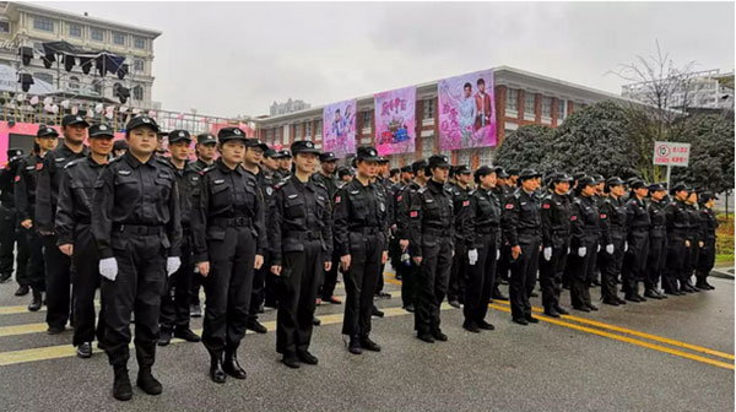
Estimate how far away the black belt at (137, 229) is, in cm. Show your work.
Edge pixels: (113, 228), (162, 230)
Actual span ≈ 37.4 cm
Span in the image = √((162 - 113)² + (230 - 228)²) = 49 px
Focal length ≈ 520 px
Depth = focal length × actual span / span in the image = 520 × 37.4 / 49 = 396.9 cm
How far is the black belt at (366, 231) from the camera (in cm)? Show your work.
Edge pixels: (349, 230), (382, 232)
Actual span ≈ 33.9 cm
Span in the image = √((382 - 349)² + (232 - 230)²) = 33 px
Depth = focal length × actual span / span in the image = 520 × 33.9 / 33 = 534.2 cm
